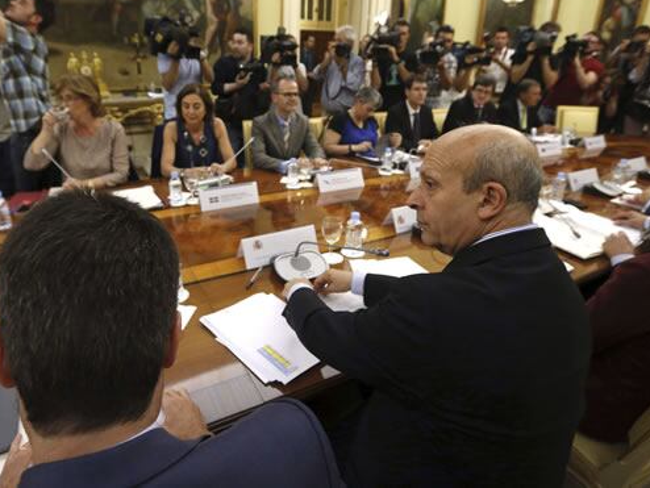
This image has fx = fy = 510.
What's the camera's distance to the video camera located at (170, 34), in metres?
3.36 metres
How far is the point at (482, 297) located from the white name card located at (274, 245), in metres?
0.71 metres
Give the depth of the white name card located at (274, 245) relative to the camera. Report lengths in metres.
1.51 metres
